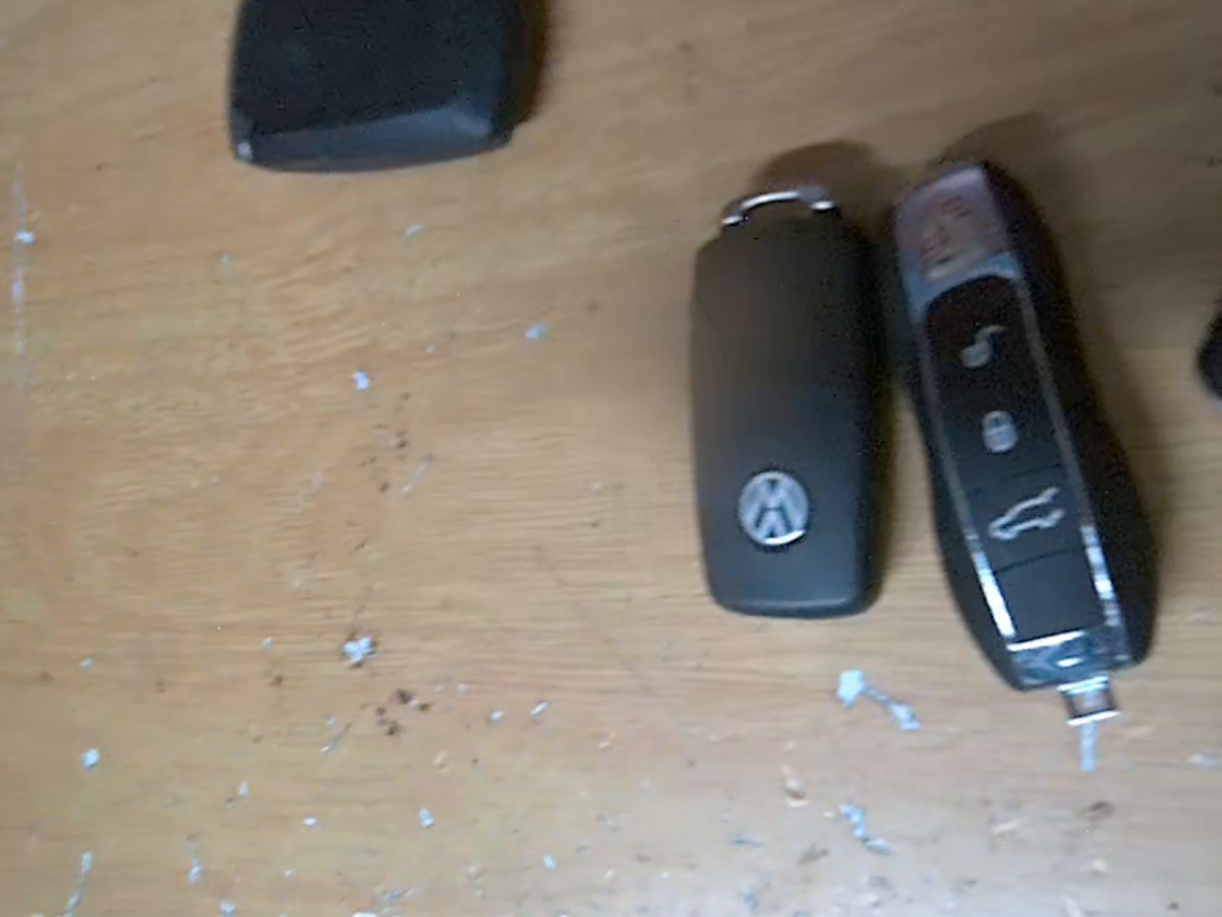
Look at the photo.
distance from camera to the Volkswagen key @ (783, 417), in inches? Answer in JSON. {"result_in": 6.7}
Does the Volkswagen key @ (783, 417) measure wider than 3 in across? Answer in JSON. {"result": false}
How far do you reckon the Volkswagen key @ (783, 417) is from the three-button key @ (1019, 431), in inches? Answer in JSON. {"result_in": 1.5}
